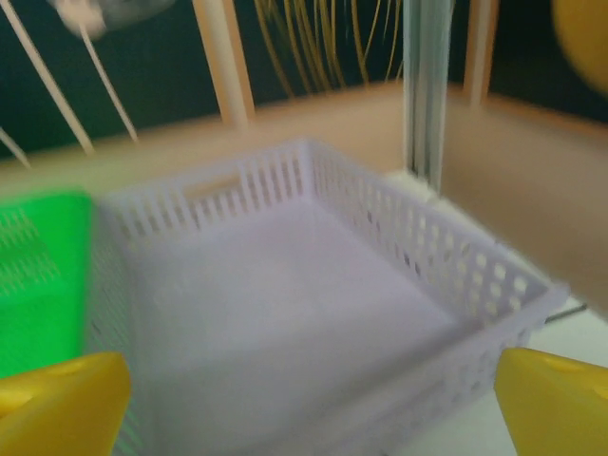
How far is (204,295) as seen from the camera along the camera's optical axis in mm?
358

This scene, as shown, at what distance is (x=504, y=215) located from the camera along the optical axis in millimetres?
422

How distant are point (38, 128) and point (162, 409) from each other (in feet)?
1.171

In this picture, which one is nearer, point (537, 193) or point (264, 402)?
point (264, 402)

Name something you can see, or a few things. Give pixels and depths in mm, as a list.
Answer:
- lilac basket [285, 285]: 355 mm
- green basket [39, 275]: 396 mm

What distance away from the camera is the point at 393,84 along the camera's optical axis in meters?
0.511

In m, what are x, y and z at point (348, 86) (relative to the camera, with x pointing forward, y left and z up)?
(0.497, -0.059, 0.193)

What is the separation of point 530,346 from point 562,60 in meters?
0.247

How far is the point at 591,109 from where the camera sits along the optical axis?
31.0 centimetres

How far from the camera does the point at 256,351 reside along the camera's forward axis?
0.294 m

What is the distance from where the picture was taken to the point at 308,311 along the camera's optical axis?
32.3 cm

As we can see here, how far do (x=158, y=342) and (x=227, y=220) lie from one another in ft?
0.567

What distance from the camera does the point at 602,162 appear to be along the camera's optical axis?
306 millimetres

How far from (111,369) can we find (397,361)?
0.729ft

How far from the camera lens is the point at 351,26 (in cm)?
46.1

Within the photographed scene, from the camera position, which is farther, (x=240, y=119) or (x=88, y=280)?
(x=240, y=119)

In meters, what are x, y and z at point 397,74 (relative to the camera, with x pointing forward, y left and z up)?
(0.507, -0.127, 0.213)

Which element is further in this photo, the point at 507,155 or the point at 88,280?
the point at 507,155
